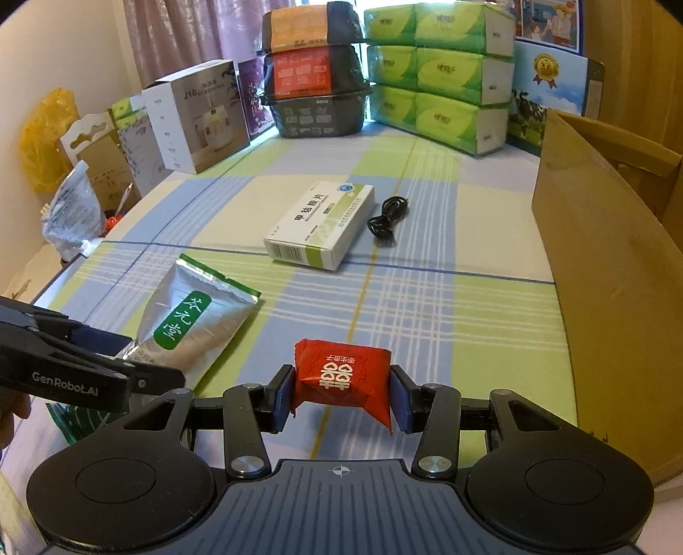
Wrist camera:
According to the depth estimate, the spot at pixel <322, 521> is 43 millimeters from the camera.
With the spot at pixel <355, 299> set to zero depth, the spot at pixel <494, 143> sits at 172 millimeters.
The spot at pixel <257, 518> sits 43 millimeters from the camera.
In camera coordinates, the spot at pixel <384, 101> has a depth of 529 millimeters.
